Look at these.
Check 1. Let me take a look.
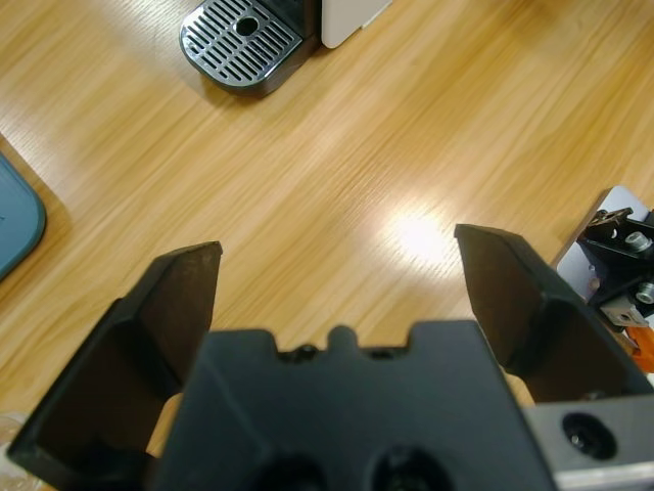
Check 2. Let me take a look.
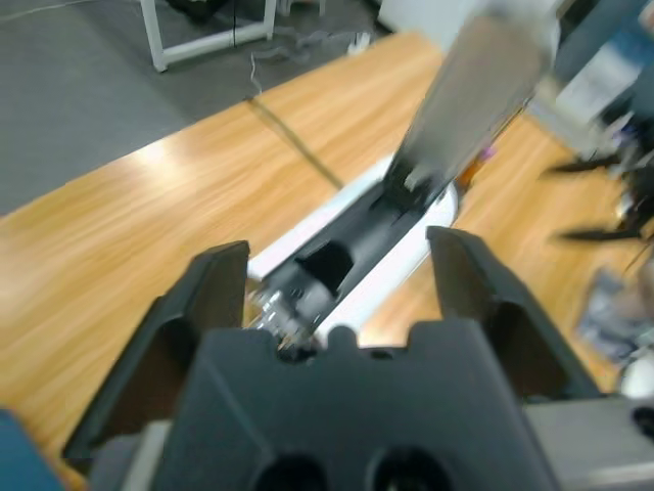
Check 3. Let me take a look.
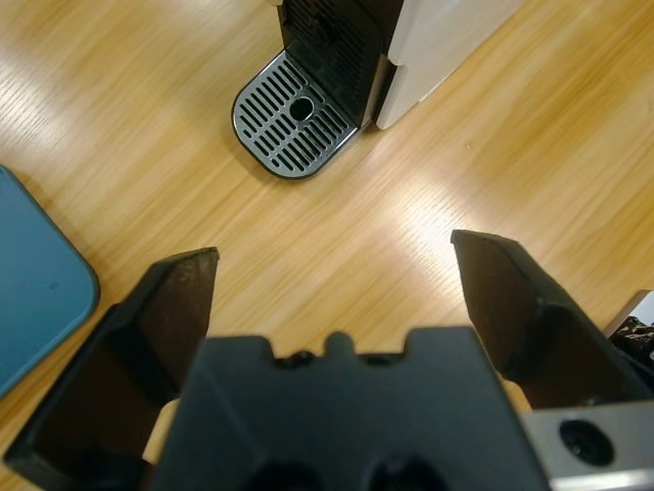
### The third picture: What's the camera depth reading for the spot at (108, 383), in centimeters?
6.8

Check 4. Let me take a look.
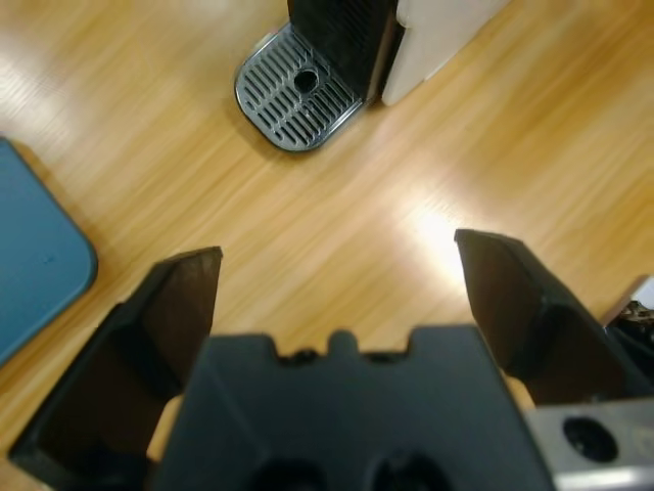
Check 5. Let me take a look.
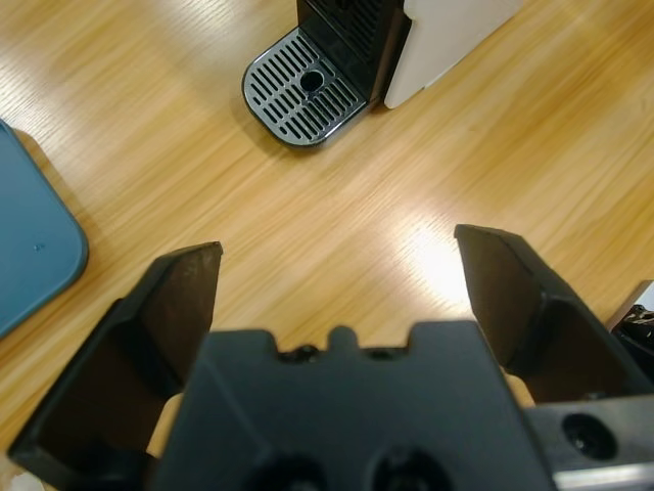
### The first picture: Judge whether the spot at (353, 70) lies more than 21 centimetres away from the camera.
yes

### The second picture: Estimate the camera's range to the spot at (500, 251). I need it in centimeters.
55.0

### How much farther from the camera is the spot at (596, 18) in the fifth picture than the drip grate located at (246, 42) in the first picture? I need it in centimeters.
5.0

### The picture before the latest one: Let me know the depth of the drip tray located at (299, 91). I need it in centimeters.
23.5

